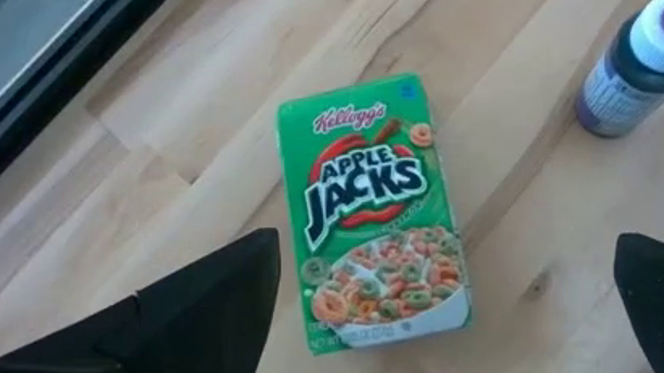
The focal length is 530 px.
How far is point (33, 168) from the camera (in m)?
0.30
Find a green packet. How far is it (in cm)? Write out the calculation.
Pixel: (377, 244)
Opposite edges: (350, 88), (392, 341)
Size in pixels = √((392 − 350)² + (341 − 88)²) = 256 px
Real size ≈ 11.8 cm
Distance = focal length × real size ÷ size in pixels = 530 × 11.8 ÷ 256 = 24.4 cm
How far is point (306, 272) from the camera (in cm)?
23.4
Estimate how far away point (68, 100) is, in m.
0.31
